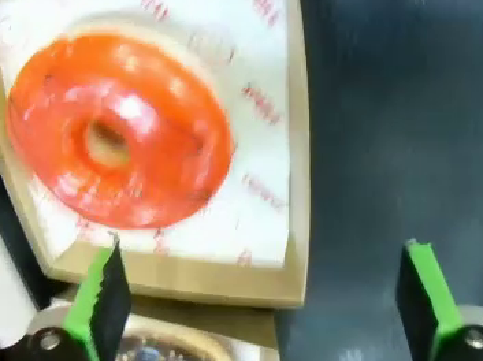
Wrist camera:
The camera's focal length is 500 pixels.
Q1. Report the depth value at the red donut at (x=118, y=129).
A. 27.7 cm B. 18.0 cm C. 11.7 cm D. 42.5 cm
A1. B. 18.0 cm

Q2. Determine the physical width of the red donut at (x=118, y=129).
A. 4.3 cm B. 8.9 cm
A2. B. 8.9 cm

